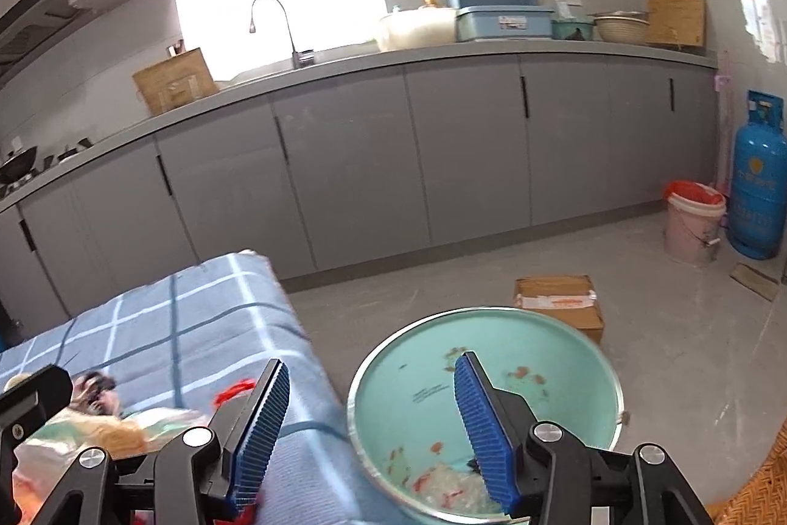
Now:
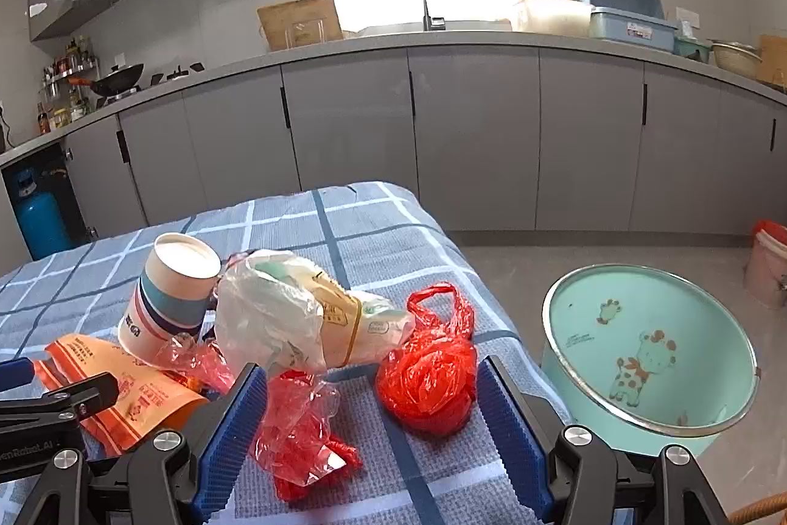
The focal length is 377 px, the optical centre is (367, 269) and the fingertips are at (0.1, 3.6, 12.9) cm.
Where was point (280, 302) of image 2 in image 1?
[42, 465]
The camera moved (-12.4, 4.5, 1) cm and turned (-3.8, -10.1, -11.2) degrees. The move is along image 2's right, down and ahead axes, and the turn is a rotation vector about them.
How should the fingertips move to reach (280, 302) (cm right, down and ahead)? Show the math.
Same point in image 1: (42, 465)
Lens distortion: too large to triangulate
Depth by eye ≈ 14.9 cm
Right of the camera = (x - centre x) * depth / focal length = (280 - 367) * 14.9 / 377 = -3.4 cm
Down from the camera = (y - centre y) * depth / focal length = (302 - 269) * 14.9 / 377 = 1.3 cm
From the fingertips = (right, down, depth) - fingertips = (-3.4, 1.3, 14.9) - (0.1, 3.6, 12.9) = (-3.5, -2.3, 2.0) cm
Would closing now pinch that exact spot? no
